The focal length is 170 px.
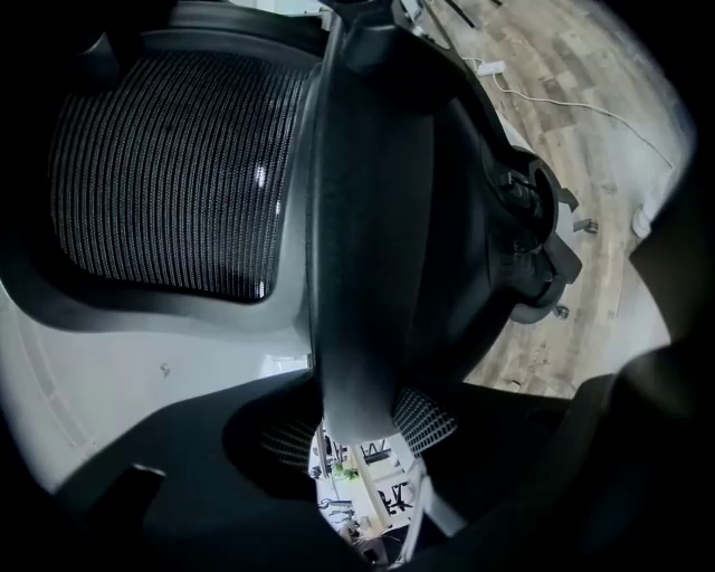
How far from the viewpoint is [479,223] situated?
0.516 ft

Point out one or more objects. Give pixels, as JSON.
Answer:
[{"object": "backrest", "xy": [359, 279]}]
